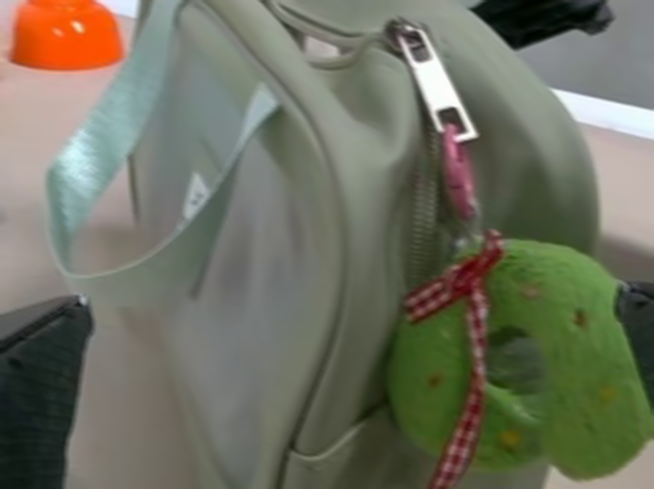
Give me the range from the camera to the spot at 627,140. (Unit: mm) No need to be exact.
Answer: About 646 millimetres.
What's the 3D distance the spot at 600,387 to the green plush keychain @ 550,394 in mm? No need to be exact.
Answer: About 11 millimetres.
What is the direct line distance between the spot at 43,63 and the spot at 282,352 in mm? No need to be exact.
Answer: About 561 millimetres.
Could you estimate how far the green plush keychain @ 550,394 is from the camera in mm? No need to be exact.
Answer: About 164 millimetres.
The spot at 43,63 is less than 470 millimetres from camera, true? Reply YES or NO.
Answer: NO.
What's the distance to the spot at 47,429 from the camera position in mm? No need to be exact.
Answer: About 84 millimetres.
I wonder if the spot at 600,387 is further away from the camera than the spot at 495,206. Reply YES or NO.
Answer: NO.
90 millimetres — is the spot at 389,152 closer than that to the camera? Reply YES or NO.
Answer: NO.
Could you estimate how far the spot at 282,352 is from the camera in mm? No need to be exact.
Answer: About 178 millimetres.
